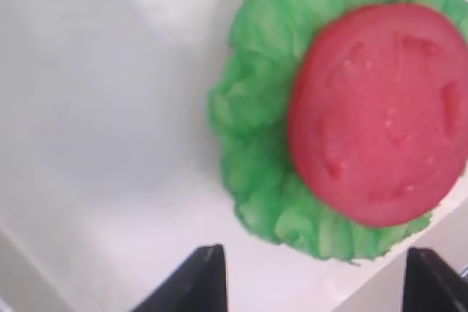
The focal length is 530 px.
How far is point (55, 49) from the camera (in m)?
0.154
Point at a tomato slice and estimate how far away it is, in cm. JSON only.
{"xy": [383, 119], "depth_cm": 18.0}
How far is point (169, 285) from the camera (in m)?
0.096
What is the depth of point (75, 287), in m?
0.176
